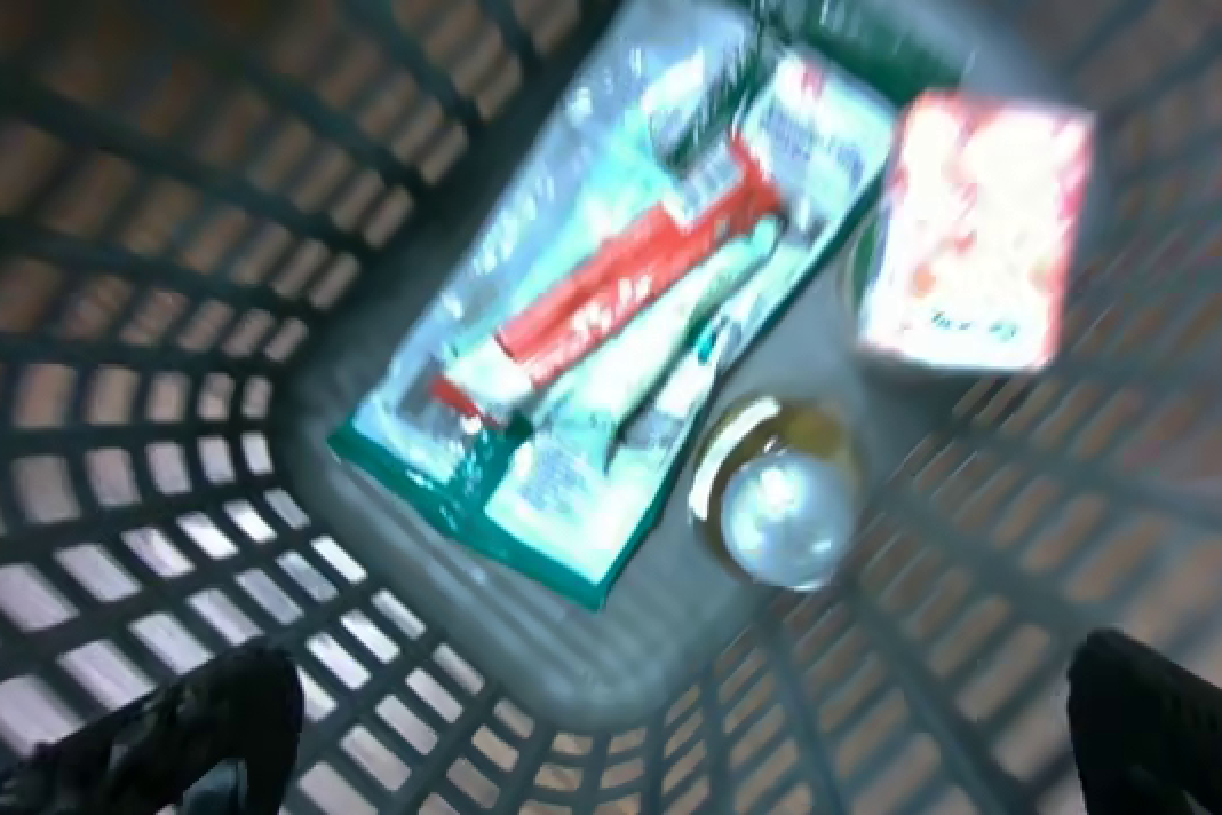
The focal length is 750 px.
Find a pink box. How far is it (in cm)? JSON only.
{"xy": [975, 230], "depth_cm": 21.7}
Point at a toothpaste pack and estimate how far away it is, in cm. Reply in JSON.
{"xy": [605, 344], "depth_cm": 30.8}
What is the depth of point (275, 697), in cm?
8.8
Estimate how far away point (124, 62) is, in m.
0.164
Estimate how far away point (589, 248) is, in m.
0.309
